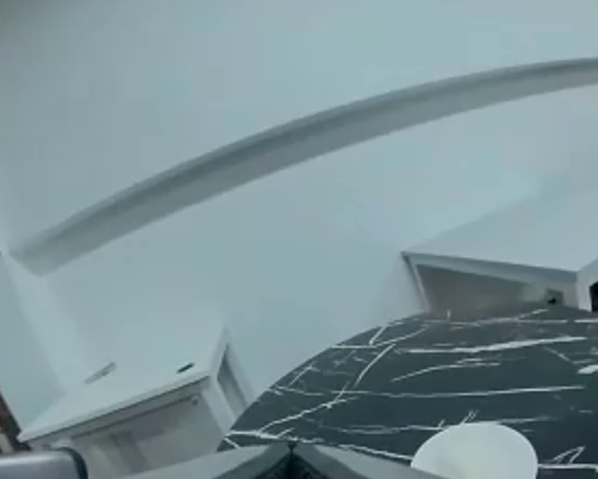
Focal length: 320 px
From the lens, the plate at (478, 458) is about 0.32 m away.
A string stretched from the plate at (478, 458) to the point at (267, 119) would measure 1.37 m.
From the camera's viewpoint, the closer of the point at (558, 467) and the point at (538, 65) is the point at (558, 467).
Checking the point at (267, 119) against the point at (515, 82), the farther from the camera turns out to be the point at (515, 82).
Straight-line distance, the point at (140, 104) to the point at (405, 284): 1.49 m.
